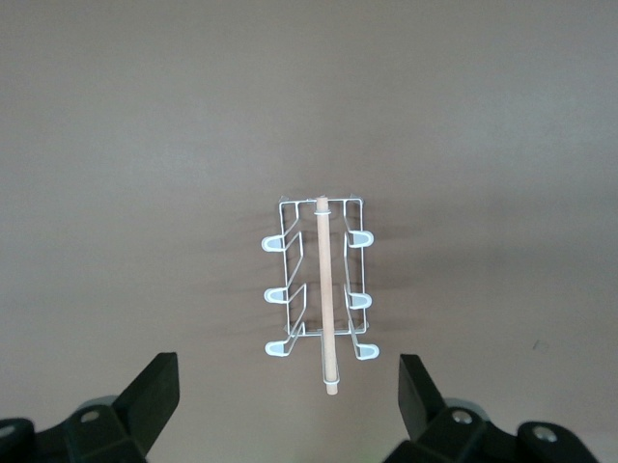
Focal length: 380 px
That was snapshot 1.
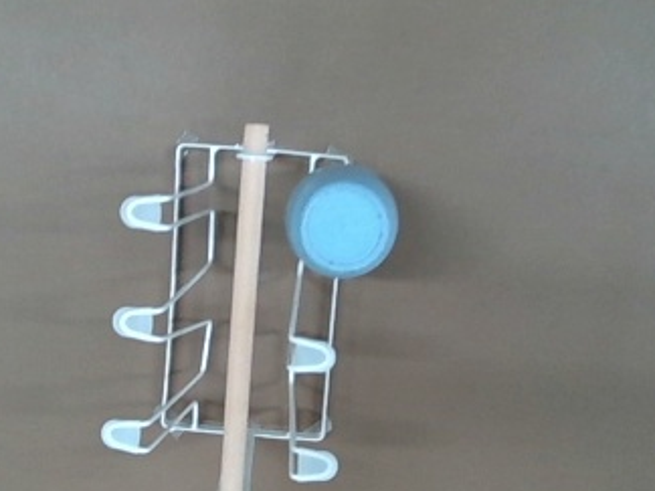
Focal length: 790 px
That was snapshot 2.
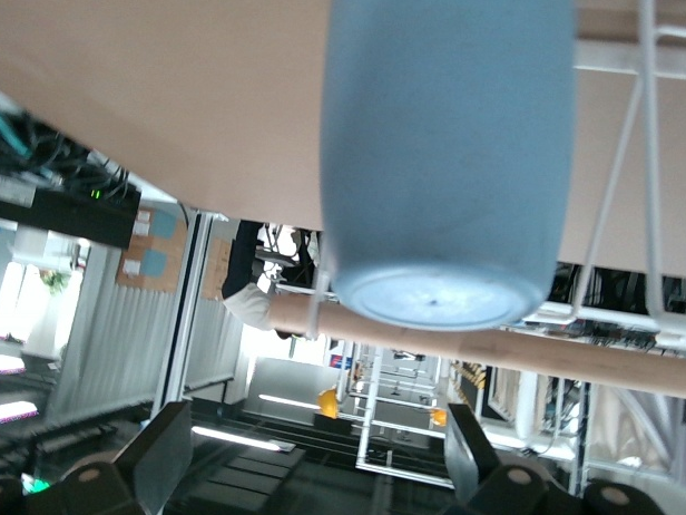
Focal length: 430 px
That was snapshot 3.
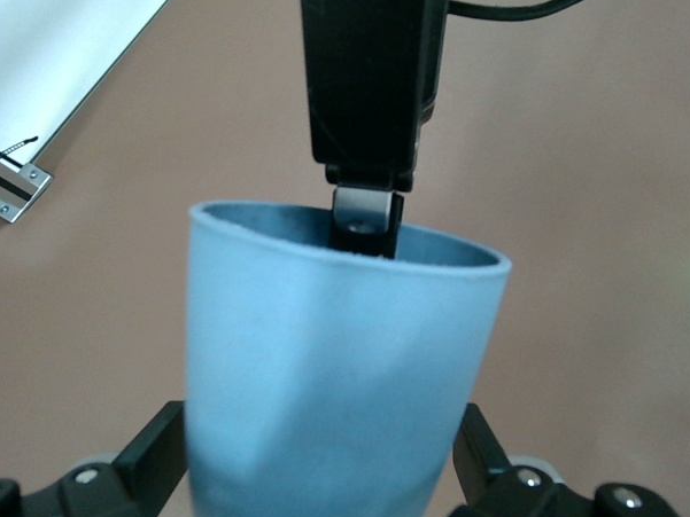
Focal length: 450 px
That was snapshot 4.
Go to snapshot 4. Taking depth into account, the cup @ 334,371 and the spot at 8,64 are 27.0 inches apart.
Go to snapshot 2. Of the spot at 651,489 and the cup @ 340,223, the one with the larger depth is the spot at 651,489.
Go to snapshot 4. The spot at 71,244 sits 23.3 inches from the camera.
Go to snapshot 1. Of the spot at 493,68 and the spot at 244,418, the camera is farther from the spot at 244,418.
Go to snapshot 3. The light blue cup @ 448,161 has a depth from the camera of 4.1 inches.
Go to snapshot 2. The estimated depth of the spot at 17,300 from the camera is 24.1 inches.
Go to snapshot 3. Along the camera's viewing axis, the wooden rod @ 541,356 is 5.9 inches out.
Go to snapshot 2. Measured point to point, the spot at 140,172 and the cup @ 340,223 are 8.5 inches apart.
